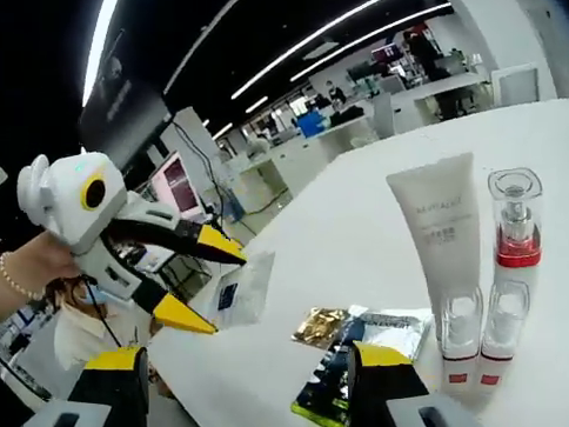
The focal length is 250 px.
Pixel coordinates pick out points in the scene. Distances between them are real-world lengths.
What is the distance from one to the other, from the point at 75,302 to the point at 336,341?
689 mm

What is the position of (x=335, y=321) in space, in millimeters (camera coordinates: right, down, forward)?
(74, 144, 312)

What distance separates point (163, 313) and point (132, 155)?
0.74 m

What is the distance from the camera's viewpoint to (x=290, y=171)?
314.0 cm

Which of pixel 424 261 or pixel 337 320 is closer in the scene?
pixel 424 261

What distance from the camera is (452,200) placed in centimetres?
13.1

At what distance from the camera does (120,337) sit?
0.57 meters

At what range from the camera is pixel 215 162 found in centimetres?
421.0

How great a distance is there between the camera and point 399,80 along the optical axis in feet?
10.70

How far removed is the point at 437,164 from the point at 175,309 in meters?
0.20

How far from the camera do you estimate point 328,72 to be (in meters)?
4.88

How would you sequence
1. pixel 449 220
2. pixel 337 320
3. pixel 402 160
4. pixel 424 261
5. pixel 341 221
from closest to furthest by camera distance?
pixel 449 220, pixel 424 261, pixel 337 320, pixel 341 221, pixel 402 160

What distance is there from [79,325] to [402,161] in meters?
1.08

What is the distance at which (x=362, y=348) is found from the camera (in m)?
0.10

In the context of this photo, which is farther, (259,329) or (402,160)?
(402,160)

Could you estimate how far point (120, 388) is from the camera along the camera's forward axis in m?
0.06

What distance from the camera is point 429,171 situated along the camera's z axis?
133 mm

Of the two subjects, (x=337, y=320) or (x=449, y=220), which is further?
(x=337, y=320)

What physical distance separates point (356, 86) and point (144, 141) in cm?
514.0

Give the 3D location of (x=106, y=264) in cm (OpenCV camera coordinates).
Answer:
(-14.5, 3.9, 16.3)

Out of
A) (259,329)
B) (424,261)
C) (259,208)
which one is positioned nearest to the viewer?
(424,261)

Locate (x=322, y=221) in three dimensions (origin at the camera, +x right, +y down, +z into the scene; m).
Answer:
(0.099, 0.020, 0.639)

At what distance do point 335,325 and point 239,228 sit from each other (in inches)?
141.89
